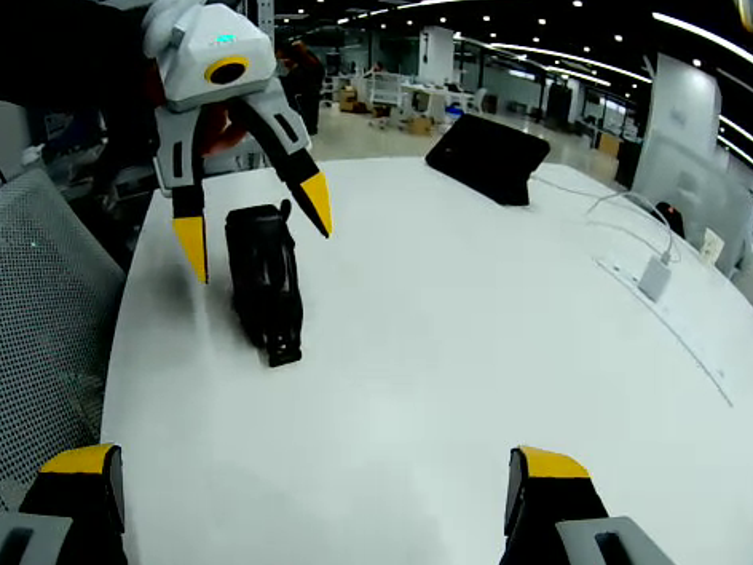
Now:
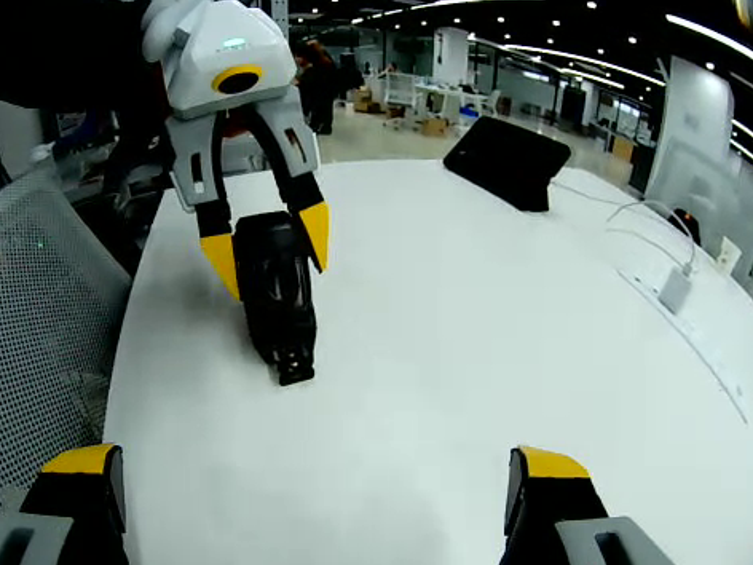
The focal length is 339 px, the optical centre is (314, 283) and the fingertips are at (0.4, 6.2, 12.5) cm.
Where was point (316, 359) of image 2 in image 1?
[303, 343]
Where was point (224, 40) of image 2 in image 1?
[215, 35]
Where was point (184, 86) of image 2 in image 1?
[179, 78]
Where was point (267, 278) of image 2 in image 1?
[256, 264]
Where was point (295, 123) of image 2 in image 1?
[284, 109]
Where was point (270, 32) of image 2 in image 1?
[255, 29]
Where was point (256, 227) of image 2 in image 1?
[244, 218]
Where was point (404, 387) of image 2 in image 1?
[388, 372]
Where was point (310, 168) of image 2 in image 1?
[303, 145]
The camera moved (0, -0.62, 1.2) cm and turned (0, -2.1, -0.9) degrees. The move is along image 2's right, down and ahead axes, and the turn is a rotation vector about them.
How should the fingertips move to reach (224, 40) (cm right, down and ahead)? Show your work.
Same point in image 1: (215, 35)
Lens distortion: too large to triangulate
Depth ≈ 13.9 cm
Right of the camera ≈ -4.7 cm
Down from the camera ≈ -12.7 cm
Offset = (right, down, depth) − fingertips = (-4.7, -12.7, 13.9) − (0.4, 6.2, 12.5) = (-5.1, -18.9, 1.4) cm
Between the fingers? no
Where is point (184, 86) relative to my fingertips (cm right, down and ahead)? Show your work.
Same point in image 1: (179, 78)
Lens distortion: too large to triangulate
Depth ≈ 15.0 cm
Right of the camera ≈ -7.0 cm
Down from the camera ≈ -10.5 cm
Offset = (right, down, depth) − fingertips = (-7.0, -10.5, 15.0) − (0.4, 6.2, 12.5) = (-7.4, -16.7, 2.5) cm
Between the fingers? no
